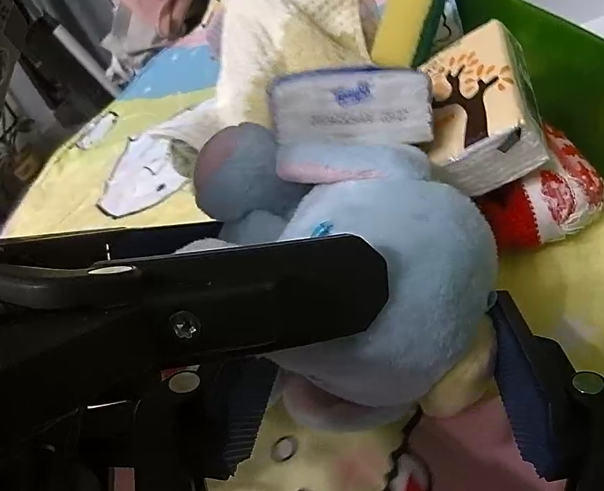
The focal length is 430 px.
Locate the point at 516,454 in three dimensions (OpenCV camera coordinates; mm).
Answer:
(61, 66, 109)

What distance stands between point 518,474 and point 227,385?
3.49 inches

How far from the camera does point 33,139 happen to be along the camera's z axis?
1998 mm

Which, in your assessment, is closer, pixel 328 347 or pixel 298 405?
pixel 328 347

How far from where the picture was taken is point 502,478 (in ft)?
0.344

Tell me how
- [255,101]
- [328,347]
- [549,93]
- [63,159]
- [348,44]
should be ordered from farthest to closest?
[63,159]
[348,44]
[255,101]
[549,93]
[328,347]

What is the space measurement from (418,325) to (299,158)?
57 mm

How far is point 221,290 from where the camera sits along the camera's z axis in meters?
0.066

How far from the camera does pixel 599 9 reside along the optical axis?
8.49 inches

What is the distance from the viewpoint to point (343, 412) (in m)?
0.113

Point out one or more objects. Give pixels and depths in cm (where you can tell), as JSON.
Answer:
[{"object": "elephant", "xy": [389, 255]}, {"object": "tree-print tissue pack", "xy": [487, 116], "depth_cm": 12.5}]

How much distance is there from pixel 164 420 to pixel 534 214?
0.437ft

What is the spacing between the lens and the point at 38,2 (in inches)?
49.71

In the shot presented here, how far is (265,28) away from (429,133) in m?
0.140

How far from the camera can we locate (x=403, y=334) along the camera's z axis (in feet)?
0.292

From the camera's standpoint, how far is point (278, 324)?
70 millimetres

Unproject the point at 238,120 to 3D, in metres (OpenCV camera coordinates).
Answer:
(-0.032, -0.060, 0.204)

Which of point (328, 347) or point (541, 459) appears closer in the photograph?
point (541, 459)
